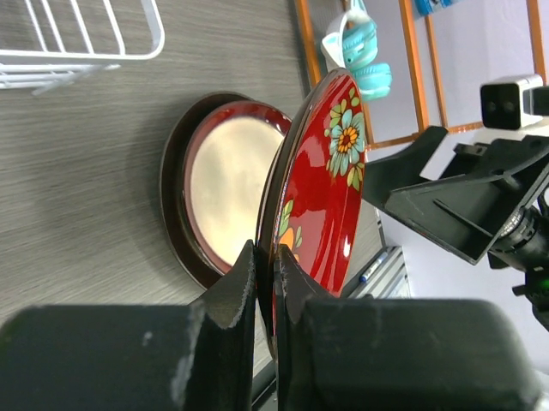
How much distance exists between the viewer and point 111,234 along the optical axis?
27.5 centimetres

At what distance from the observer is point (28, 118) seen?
0.775ft

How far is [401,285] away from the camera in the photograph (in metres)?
0.764

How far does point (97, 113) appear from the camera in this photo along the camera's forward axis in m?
0.274

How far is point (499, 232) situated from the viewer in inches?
9.03

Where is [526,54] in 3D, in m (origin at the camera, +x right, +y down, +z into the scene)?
(0.419, -0.256, 0.556)

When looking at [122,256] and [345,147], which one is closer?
[345,147]

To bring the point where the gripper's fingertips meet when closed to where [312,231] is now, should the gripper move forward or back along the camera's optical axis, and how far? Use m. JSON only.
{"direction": "forward", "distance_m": 0.056}

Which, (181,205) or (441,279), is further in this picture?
(441,279)

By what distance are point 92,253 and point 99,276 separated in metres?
0.019

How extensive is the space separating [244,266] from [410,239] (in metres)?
0.727

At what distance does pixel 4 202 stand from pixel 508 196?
1.125ft

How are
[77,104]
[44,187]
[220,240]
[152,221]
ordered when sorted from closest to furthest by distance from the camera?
[44,187], [77,104], [152,221], [220,240]

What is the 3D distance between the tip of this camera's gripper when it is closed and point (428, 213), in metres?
0.140

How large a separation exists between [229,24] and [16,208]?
0.310 m

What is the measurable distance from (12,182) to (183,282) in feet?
0.525

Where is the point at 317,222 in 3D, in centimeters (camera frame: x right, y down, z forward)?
(2.6, 0.9, 21.0)

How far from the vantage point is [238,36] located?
16.36 inches

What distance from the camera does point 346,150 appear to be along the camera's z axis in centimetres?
21.8

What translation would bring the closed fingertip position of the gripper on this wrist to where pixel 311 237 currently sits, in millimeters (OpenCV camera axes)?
(25, 0, 56)

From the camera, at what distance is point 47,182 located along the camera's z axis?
24.2 cm

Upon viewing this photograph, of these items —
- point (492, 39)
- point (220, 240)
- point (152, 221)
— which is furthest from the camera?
point (492, 39)

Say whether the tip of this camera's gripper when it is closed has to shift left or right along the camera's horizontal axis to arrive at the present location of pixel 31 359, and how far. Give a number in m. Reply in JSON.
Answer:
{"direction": "left", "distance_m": 0.019}

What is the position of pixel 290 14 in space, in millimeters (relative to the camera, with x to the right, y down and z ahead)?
(23, -296, 511)

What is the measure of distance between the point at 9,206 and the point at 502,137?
1.263 feet

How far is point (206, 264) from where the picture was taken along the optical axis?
1.016 feet
